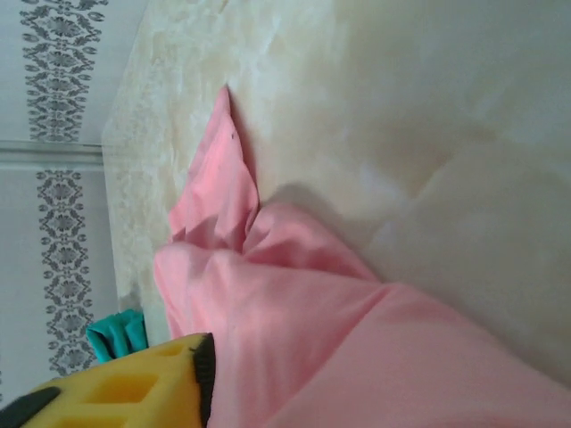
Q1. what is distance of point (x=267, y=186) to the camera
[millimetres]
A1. 190 millimetres

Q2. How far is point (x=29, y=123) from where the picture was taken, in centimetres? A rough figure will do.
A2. 54 centimetres

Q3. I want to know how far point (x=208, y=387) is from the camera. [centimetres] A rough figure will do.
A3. 8 centimetres

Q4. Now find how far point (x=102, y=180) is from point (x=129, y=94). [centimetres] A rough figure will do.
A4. 31 centimetres

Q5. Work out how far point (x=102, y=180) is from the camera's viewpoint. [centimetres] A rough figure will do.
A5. 68 centimetres

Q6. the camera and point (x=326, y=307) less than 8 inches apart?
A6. yes

